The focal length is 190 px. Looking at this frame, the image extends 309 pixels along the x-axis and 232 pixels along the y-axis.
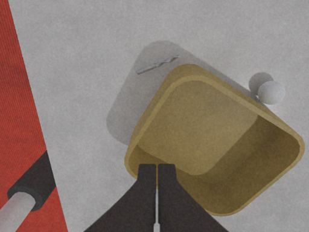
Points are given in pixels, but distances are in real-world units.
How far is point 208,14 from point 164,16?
6.9 cm

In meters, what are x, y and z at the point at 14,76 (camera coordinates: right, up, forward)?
(-0.776, 0.215, 1.054)

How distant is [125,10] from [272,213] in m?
0.55

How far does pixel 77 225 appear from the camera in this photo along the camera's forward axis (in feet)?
1.76

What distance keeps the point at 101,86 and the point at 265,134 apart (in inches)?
13.01

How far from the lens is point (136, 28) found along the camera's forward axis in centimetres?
30.9

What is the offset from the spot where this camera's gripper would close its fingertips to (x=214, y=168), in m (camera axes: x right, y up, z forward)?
(0.130, -0.087, 0.316)

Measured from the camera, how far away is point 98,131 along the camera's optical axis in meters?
0.40

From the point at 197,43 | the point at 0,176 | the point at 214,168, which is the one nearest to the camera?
the point at 197,43

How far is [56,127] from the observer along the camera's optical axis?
15.79 inches

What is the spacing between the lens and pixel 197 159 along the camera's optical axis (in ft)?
1.34

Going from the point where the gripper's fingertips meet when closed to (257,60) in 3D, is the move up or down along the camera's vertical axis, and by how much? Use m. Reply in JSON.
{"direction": "up", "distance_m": 0.122}

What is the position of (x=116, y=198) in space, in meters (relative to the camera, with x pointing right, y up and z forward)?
(-0.095, -0.206, 0.481)

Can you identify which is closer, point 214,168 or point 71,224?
point 214,168

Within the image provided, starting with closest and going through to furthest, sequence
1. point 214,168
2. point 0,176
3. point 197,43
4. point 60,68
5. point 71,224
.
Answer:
point 197,43
point 60,68
point 214,168
point 71,224
point 0,176

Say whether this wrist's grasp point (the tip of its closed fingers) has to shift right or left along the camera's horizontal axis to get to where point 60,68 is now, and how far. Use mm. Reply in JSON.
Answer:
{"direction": "left", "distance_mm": 171}

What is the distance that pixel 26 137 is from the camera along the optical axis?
1.23 metres

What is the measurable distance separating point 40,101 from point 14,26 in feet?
2.75

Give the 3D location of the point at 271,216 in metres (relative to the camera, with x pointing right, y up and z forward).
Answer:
(0.291, -0.250, 0.475)

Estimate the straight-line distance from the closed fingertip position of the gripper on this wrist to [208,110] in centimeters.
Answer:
28.0

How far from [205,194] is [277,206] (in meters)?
0.21

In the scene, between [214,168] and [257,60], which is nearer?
[257,60]

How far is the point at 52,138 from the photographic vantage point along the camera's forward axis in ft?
1.36

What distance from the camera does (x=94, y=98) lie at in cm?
36.8

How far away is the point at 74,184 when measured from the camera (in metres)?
0.47

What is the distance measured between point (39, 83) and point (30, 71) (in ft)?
0.09
